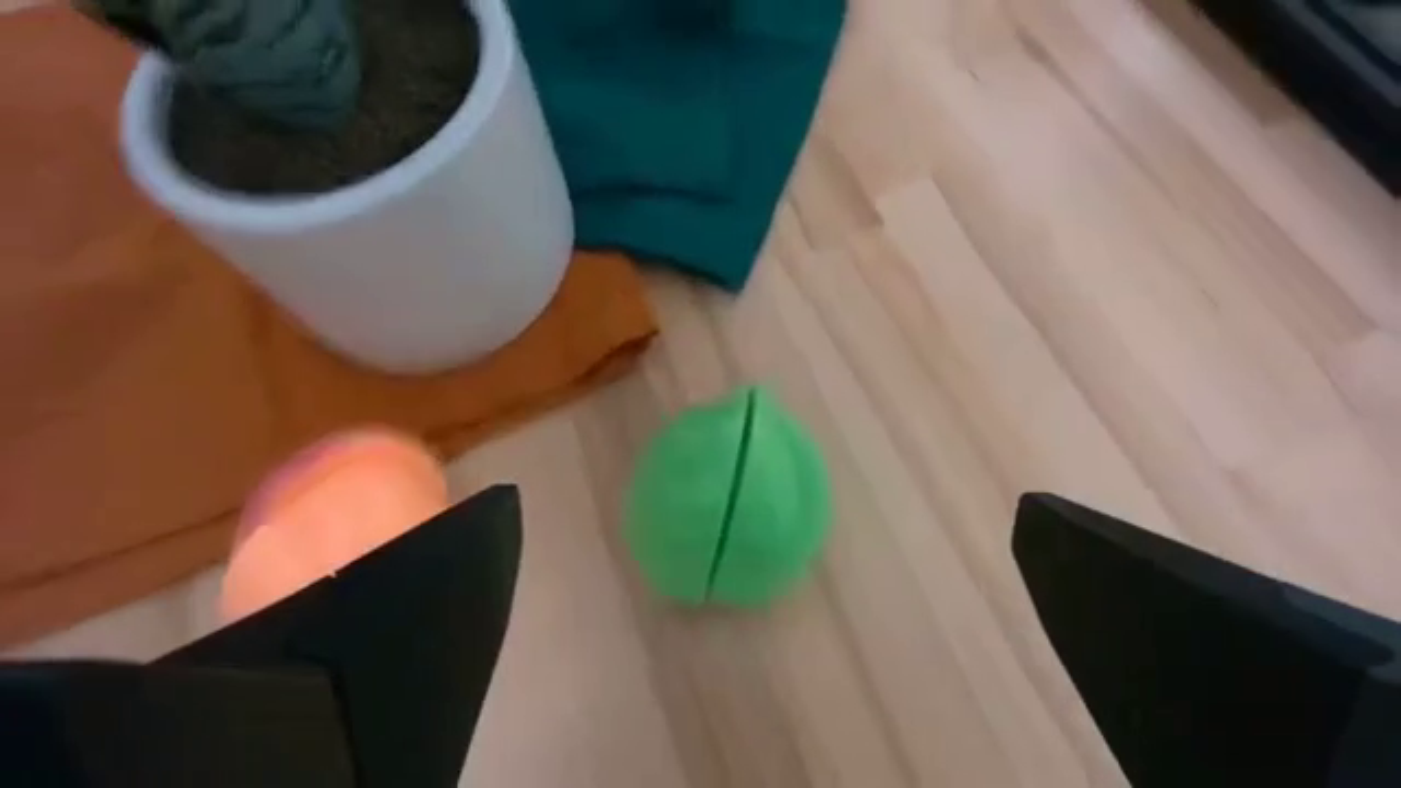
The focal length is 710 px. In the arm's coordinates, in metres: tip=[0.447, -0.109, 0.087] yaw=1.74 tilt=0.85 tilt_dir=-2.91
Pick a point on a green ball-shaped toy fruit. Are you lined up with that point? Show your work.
Green ball-shaped toy fruit: at (727, 497)
Going straight down, the gripper lands at: (758, 598)
Error right in the image ≈ -0.006 m
Error up in the image ≈ 0.017 m
Image right, in the arm's axes = (cos(yaw), sin(yaw)) = (cos(1.74), sin(1.74)) = (-0.168, 0.986)
Image up, in the arm's axes = (-sin(yaw), cos(yaw)) = (-0.986, -0.168)
Move = error right × image right + error up × image up = -0.006 × (-0.168, 0.986) + 0.017 × (-0.986, -0.168) = (-0.016, -0.009) m
New position = tip + move = (0.447, -0.109) + (-0.016, -0.009) = (0.431, -0.118) m
Distance to move = √((-0.016)² + (-0.009)²) = 0.018 m
Lined up (within 0.02 m)? 0.018 < 0.02, so yes
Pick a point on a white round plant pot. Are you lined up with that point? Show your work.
White round plant pot: at (360, 219)
Going straight down, the gripper lands at: (758, 598)
Error right in the image ≈ -0.085 m
Error up in the image ≈ 0.071 m
Image right, in the arm's axes = (cos(yaw), sin(yaw)) = (cos(1.74), sin(1.74)) = (-0.168, 0.986)
Image up, in the arm's axes = (-sin(yaw), cos(yaw)) = (-0.986, -0.168)
Move = error right × image right + error up × image up = -0.085 × (-0.168, 0.986) + 0.071 × (-0.986, -0.168) = (-0.056, -0.096) m
New position = tip + move = (0.447, -0.109) + (-0.056, -0.096) = (0.391, -0.205) m
Distance to move = √((-0.056)² + (-0.096)²) = 0.111 m
Lined up (within 0.02 m)? 0.111 ≥ 0.02, so no
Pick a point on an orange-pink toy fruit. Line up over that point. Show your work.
Orange-pink toy fruit: at (329, 515)
Going straight down, the gripper lands at: (758, 598)
Error right in the image ≈ -0.093 m
Error up in the image ≈ 0.014 m
Image right, in the arm's axes = (cos(yaw), sin(yaw)) = (cos(1.74), sin(1.74)) = (-0.168, 0.986)
Image up, in the arm's axes = (-sin(yaw), cos(yaw)) = (-0.986, -0.168)
Move = error right × image right + error up × image up = -0.093 × (-0.168, 0.986) + 0.014 × (-0.986, -0.168) = (0.002, -0.094) m
New position = tip + move = (0.447, -0.109) + (0.002, -0.094) = (0.449, -0.203) m
Distance to move = √(0.002² + (-0.094)²) = 0.094 m
Lined up already (within 0.02 m)? 0.094 ≥ 0.02, so no
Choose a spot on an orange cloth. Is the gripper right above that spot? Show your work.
Orange cloth: at (132, 416)
Going straight down, the gripper lands at: (758, 598)
Error right in the image ≈ -0.186 m
Error up in the image ≈ 0.058 m
Image right, in the arm's axes = (cos(yaw), sin(yaw)) = (cos(1.74), sin(1.74)) = (-0.168, 0.986)
Image up, in the arm's axes = (-sin(yaw), cos(yaw)) = (-0.986, -0.168)
Move = error right × image right + error up × image up = -0.186 × (-0.168, 0.986) + 0.058 × (-0.986, -0.168) = (-0.026, -0.193) m
New position = tip + move = (0.447, -0.109) + (-0.026, -0.193) = (0.421, -0.302) m
Distance to move = √((-0.026)² + (-0.193)²) = 0.195 m
Lined up (within 0.02 m)? 0.195 ≥ 0.02, so no
